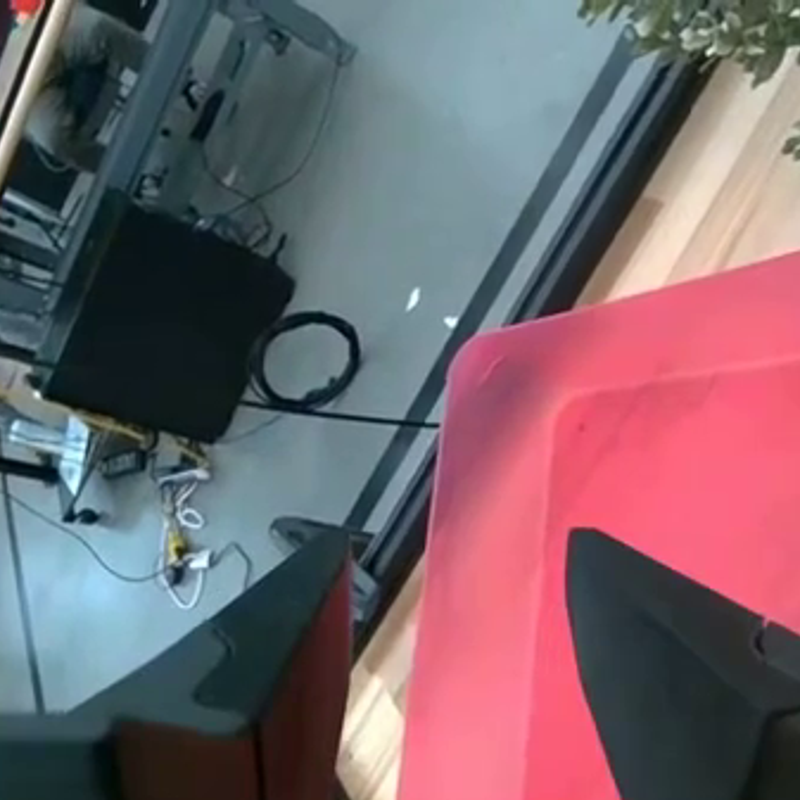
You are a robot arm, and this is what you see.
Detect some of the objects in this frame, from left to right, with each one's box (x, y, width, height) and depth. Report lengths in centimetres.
1. black box: [38, 192, 256, 250], 217.8 cm
2. coiled black cable: [240, 311, 199, 119], 198.2 cm

